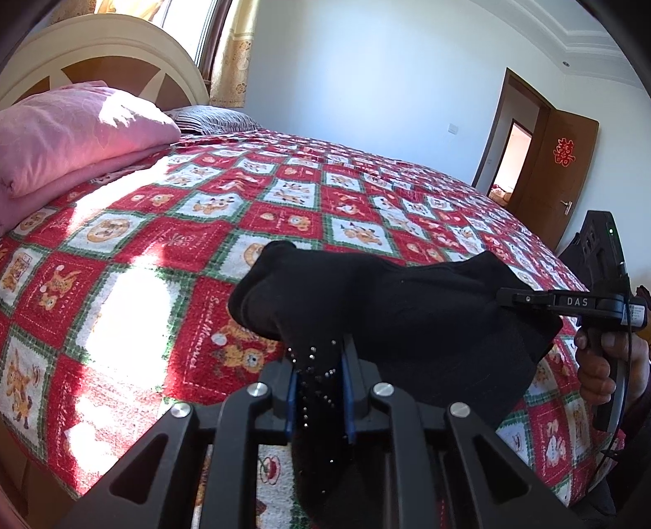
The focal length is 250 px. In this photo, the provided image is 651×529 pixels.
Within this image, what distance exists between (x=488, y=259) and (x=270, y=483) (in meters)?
0.29

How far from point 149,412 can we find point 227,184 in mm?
347

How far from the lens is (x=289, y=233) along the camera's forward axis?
0.27 m

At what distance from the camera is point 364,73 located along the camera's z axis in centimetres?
176.5

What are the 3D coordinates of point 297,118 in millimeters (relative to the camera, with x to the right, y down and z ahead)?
(-241, -1313, 1996)

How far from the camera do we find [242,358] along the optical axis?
139 mm

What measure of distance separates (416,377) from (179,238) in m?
0.23

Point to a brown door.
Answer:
[549, 170]

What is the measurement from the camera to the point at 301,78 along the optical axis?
5.850ft

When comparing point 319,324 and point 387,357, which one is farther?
point 387,357

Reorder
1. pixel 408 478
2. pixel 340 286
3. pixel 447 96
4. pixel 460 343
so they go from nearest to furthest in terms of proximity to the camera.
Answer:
pixel 408 478 → pixel 340 286 → pixel 460 343 → pixel 447 96

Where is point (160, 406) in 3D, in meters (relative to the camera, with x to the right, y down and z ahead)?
(-0.094, 0.079, 0.104)

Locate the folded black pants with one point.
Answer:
(408,310)

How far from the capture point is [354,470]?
77 mm

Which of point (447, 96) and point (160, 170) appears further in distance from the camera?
point (447, 96)

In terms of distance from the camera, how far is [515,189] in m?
2.44

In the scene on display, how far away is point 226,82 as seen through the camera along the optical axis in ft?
4.20

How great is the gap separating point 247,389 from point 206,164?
1.680ft

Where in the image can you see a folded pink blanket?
[56,135]

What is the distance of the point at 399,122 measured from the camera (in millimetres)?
2011
